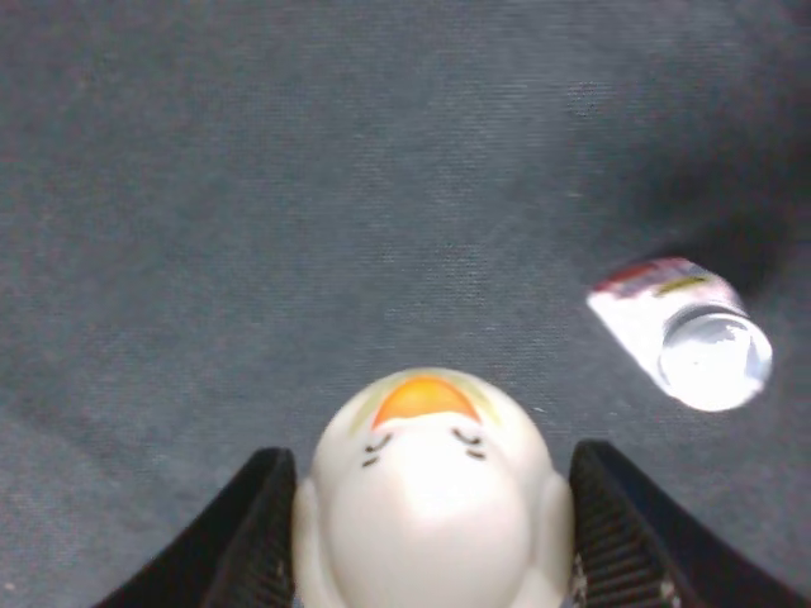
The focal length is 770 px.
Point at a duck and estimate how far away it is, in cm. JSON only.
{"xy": [432, 503], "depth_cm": 9.8}
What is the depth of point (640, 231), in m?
0.31
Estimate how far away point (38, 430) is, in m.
0.33
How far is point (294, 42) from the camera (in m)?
0.30
